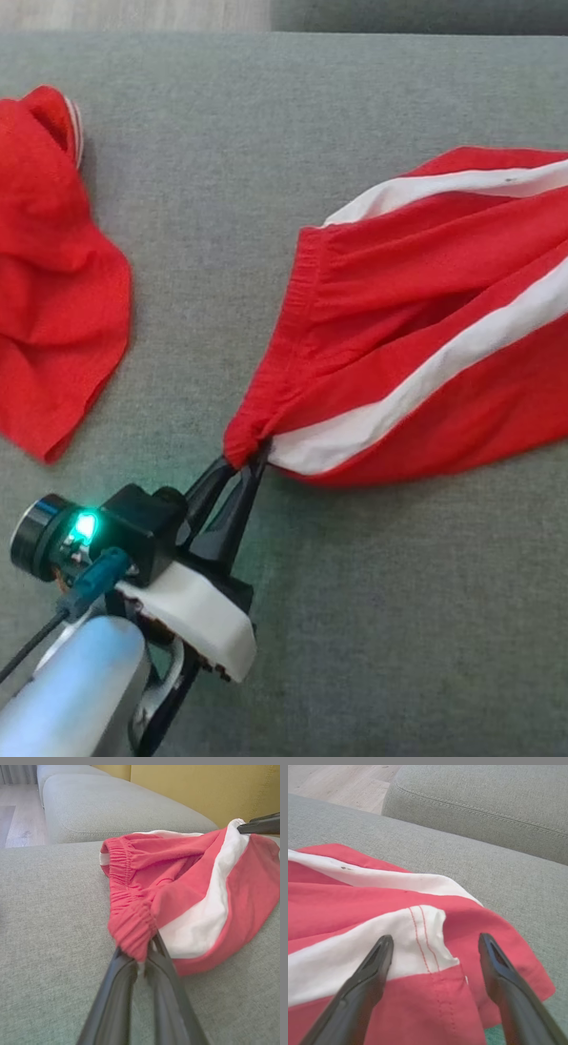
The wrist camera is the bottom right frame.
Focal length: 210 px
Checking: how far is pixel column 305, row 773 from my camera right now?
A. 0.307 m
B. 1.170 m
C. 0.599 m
B
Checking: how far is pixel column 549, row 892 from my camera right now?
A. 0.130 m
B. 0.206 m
B
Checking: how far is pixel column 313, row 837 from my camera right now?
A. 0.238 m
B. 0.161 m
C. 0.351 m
A
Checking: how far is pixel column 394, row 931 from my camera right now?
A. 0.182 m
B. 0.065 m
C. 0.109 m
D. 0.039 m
C
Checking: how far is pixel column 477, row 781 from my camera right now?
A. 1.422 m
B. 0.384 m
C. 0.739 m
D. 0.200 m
B
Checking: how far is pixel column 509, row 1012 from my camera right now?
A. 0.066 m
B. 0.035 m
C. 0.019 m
A
